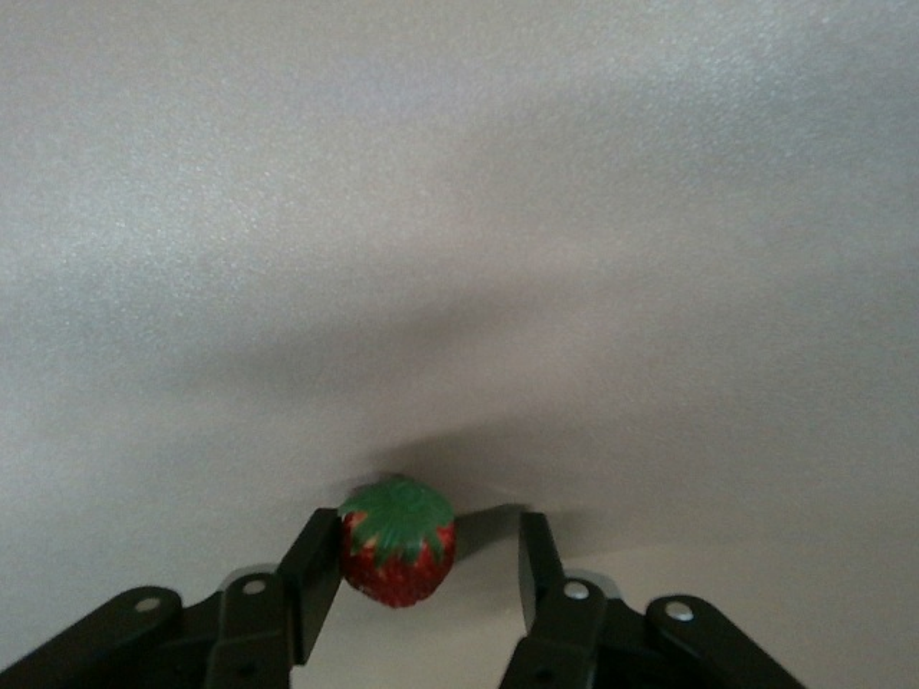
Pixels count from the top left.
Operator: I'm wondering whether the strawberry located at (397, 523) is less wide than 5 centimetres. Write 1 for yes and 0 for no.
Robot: 1
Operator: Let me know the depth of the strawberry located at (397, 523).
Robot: Roughly 13.9 centimetres.
